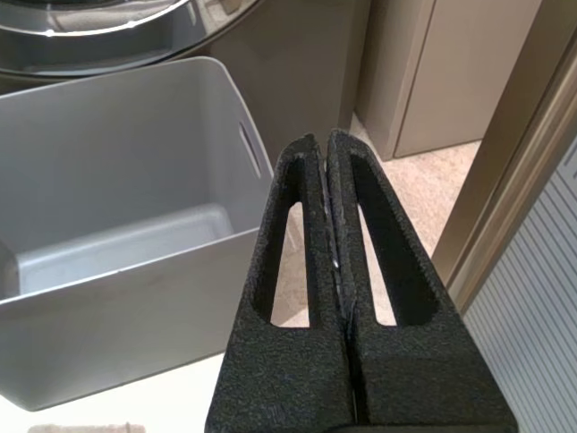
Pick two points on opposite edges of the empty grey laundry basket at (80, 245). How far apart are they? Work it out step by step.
Real span ≈ 36.6 cm
Opposite edges: (43, 87), (114, 386)
Span in pixels = √((114 − 43)² + (386 − 87)²) = 307 px
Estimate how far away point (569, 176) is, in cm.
39.7
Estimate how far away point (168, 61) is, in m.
0.667
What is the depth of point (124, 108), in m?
0.694
